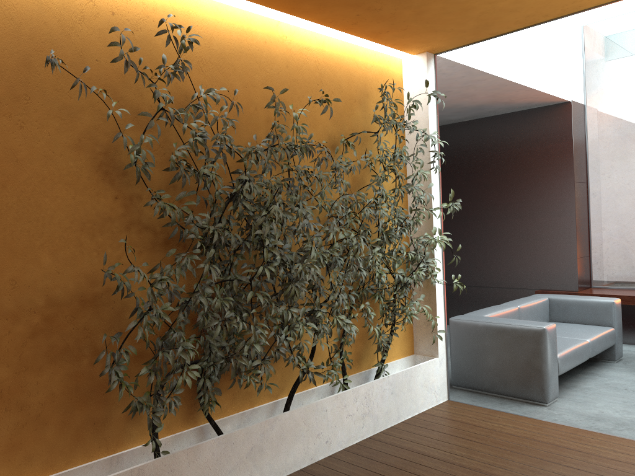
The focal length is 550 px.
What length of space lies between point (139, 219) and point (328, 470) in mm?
1954

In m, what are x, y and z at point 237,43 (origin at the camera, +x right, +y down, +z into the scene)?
(-0.52, -1.25, 3.55)

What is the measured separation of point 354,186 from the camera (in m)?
4.33

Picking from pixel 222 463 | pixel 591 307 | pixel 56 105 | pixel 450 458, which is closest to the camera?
pixel 56 105

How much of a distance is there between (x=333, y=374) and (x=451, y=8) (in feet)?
8.94

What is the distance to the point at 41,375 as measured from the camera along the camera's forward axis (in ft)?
8.78

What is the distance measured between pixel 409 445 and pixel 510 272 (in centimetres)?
434

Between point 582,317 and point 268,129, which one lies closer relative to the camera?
point 268,129

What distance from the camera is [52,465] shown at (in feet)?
8.87

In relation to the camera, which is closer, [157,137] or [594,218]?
[157,137]

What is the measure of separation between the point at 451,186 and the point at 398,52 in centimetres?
364

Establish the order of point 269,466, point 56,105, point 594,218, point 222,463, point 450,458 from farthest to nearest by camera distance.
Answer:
1. point 594,218
2. point 450,458
3. point 269,466
4. point 222,463
5. point 56,105

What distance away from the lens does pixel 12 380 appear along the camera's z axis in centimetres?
258

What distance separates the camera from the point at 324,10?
3.67 meters

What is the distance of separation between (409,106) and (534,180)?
3.60 m

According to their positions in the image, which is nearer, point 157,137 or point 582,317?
point 157,137

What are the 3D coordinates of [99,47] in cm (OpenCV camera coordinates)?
(-115, -101, 291)

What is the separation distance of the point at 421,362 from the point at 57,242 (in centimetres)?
319

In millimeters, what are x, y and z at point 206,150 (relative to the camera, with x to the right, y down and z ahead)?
(-619, -487, 3077)

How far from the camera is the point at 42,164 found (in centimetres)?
270

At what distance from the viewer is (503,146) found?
7.54 meters

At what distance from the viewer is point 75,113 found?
2813 millimetres

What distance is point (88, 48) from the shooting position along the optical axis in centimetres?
287
